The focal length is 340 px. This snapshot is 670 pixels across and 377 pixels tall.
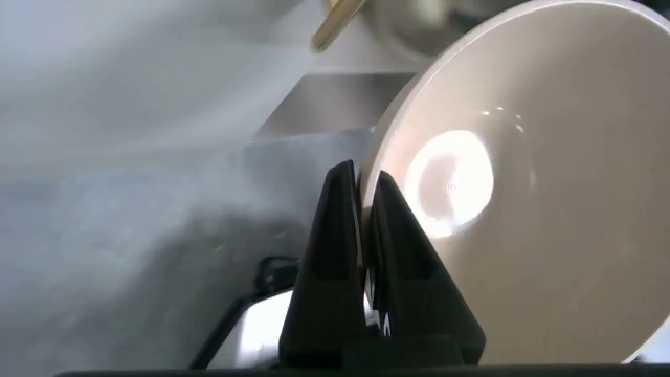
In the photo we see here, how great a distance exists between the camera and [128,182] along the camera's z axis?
64.4cm

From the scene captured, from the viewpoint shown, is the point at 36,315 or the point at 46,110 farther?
the point at 36,315

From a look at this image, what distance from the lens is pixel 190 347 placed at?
662mm

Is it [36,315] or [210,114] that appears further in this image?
[36,315]

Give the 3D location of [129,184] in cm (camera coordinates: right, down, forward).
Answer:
(-38.4, -1.6, 64.5)

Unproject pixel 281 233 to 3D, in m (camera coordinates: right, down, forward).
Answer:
(-0.115, 0.088, 0.767)

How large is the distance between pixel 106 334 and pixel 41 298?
0.390ft

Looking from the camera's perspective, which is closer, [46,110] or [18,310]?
[46,110]

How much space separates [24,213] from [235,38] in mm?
589

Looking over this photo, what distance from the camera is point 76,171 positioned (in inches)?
18.21

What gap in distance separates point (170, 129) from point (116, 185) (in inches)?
13.54

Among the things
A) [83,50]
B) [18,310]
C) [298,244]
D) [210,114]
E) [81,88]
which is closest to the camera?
[83,50]

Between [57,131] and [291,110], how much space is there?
41.4 centimetres

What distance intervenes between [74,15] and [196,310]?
0.62 meters

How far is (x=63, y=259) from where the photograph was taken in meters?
0.59

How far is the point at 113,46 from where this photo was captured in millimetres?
194

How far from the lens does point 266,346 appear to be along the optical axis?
1.629 feet

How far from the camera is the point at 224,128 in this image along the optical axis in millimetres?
441

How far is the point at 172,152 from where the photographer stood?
1.626ft

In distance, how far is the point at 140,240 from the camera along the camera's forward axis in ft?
2.12

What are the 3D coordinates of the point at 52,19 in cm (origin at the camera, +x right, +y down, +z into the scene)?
(-13.1, -8.2, 15.9)

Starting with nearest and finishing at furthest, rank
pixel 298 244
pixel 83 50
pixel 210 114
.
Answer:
pixel 83 50, pixel 210 114, pixel 298 244

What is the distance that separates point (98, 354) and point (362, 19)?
0.69m
